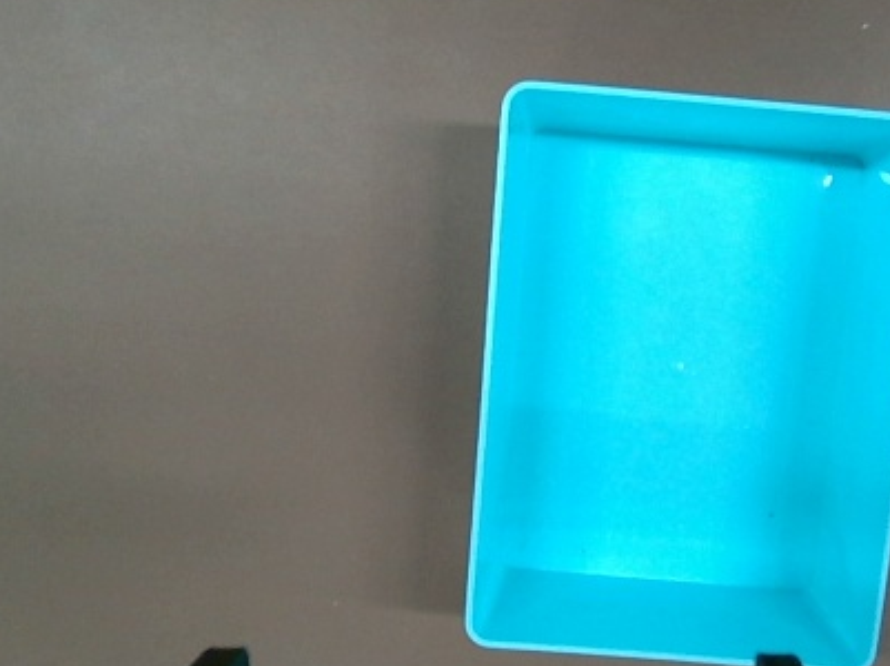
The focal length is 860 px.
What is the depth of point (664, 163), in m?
0.561
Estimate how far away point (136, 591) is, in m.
0.601
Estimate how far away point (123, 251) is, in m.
0.571
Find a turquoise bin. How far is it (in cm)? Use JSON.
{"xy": [706, 291], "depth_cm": 57.0}
